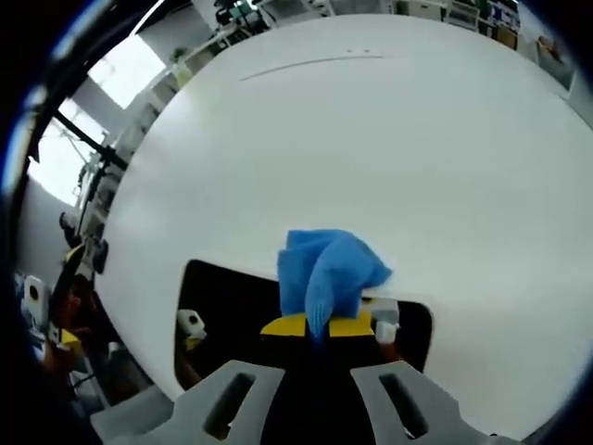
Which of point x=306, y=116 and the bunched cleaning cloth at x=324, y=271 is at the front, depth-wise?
The bunched cleaning cloth at x=324, y=271

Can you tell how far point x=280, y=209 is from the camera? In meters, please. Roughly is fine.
0.17 m

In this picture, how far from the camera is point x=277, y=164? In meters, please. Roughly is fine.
0.19 m

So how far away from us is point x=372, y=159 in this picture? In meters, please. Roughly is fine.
0.16 m

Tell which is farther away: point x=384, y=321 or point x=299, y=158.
Point x=299, y=158

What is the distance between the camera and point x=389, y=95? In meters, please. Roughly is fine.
0.18 m

